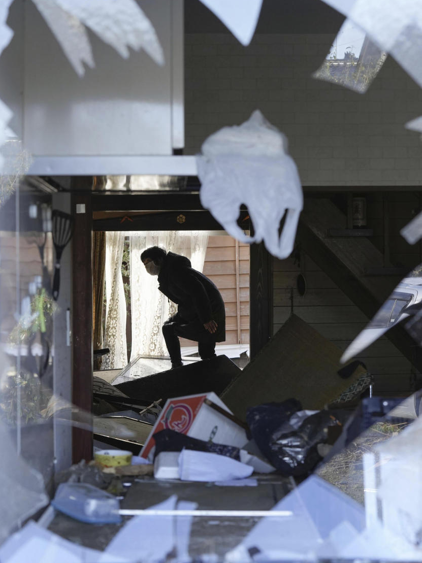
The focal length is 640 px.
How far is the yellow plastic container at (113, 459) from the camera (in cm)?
268.6
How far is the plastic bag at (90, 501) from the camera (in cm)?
218.8
